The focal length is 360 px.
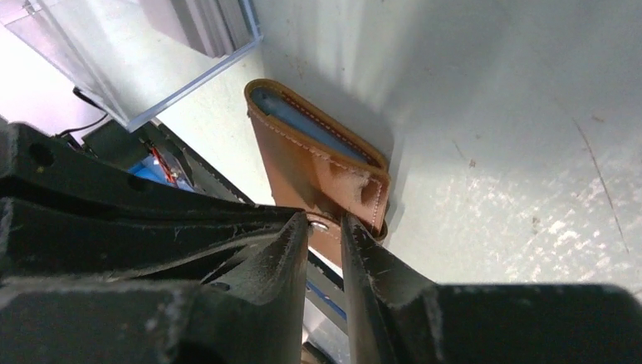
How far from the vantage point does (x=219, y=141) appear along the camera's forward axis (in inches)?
11.12

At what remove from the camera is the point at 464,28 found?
8.3 cm

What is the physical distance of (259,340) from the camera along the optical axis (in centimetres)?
5.3

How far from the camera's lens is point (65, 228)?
103 millimetres

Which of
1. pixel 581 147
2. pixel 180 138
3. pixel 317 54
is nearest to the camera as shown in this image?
pixel 581 147

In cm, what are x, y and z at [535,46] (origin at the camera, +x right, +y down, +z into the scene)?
(4.6, -2.9, 7.5)

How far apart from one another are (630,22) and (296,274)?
81 millimetres

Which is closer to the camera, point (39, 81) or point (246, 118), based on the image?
point (246, 118)

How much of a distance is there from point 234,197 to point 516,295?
1.133 ft

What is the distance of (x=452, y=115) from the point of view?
0.338ft

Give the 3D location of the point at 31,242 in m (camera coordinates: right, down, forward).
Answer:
(-0.075, 0.016, 0.093)

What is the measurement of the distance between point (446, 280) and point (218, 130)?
0.188m

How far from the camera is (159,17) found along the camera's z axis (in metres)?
0.157

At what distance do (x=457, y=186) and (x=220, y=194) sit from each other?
0.317 m

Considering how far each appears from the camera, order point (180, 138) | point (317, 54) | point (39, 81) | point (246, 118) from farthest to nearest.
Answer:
point (39, 81)
point (180, 138)
point (246, 118)
point (317, 54)

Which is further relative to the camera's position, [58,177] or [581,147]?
[58,177]

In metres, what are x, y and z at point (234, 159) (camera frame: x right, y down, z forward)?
(-0.069, -0.018, 0.286)

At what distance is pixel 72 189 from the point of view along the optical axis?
111 millimetres

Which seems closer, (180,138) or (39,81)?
(180,138)

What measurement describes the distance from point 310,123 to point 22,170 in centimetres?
9.6

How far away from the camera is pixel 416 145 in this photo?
0.123 m

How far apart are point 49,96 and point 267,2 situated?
70.8cm

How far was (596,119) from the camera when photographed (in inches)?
2.97
